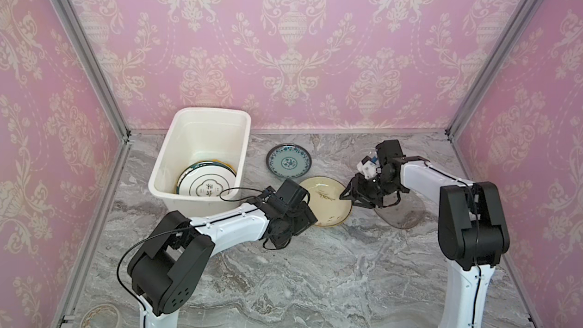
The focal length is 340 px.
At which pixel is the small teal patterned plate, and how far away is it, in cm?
(285, 160), 115.1 cm
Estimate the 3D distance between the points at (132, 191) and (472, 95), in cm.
114.2
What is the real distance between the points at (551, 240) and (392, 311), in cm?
42.9
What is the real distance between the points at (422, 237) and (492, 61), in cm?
56.2
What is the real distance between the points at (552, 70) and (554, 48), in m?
0.052
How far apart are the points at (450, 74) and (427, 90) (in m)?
0.081
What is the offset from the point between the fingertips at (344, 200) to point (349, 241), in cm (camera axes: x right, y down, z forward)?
0.1, 11.2, -5.2
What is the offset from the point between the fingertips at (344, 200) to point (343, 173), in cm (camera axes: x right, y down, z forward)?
1.5, -7.6, 10.0
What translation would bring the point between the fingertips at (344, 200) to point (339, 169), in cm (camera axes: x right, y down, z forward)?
0.5, -9.1, 10.8
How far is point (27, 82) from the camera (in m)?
0.788
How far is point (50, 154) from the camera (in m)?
0.861
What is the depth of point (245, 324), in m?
0.830
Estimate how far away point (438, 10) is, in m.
0.930
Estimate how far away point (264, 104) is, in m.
1.173
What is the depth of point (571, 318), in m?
0.792
